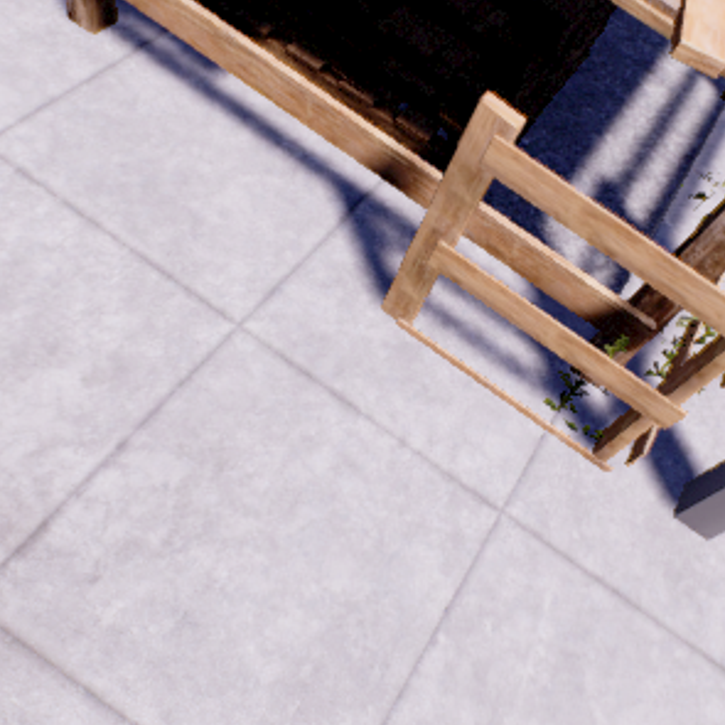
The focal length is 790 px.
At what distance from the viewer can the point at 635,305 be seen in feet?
9.61

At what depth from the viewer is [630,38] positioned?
4.98 metres

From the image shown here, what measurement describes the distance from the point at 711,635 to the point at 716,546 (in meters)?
0.36

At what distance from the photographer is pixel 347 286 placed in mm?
3344

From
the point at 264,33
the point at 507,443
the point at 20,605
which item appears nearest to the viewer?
the point at 20,605

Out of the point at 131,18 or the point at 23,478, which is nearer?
the point at 23,478

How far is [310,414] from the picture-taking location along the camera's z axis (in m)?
3.03

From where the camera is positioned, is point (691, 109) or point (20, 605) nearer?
point (20, 605)

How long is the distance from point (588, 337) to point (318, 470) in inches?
55.9

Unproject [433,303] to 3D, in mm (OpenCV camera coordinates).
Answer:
(326, -264, 3404)

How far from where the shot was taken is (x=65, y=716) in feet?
7.98

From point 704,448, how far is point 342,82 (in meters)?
2.30

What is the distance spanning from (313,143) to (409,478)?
1657 mm

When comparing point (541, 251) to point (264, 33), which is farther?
point (264, 33)

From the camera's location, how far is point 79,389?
2.89 metres

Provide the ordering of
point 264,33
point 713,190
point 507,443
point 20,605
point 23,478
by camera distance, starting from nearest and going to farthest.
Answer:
point 20,605 < point 23,478 < point 507,443 < point 264,33 < point 713,190

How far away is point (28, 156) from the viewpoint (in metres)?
3.28

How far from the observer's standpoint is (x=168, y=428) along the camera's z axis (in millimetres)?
2889

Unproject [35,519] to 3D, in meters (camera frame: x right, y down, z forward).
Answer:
(-1.01, 0.49, 2.66)

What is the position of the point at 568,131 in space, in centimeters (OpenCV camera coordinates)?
(121, -135, 438)

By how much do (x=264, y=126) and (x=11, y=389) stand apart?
5.28ft

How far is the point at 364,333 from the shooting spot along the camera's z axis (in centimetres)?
326

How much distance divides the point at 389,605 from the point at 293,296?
1269 mm
